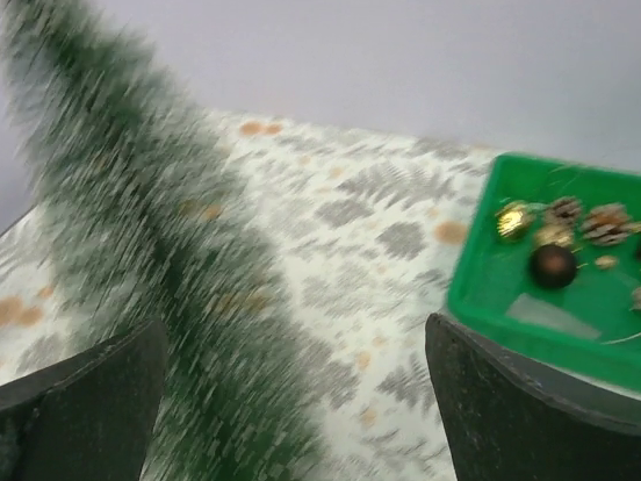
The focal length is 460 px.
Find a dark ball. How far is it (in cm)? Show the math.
Location: (554, 265)
Opposite edges: (553, 245), (553, 288)
Span in the image = 288 − 245 = 43 px
Physical span ≈ 4.4 cm
Distance = focal length × physical span / span in the image = 460 × 4.4 / 43 = 47.1 cm
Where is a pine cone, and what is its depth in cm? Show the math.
Location: (605, 227)
Opposite edges: (606, 205), (606, 245)
Span in the image = 245 − 205 = 40 px
Physical span ≈ 4.5 cm
Distance = focal length × physical span / span in the image = 460 × 4.5 / 40 = 51.8 cm
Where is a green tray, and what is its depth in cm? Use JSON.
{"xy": [489, 279], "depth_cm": 49.8}
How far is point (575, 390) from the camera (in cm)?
8.3
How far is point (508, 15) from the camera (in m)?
0.514
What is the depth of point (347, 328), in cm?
48.4
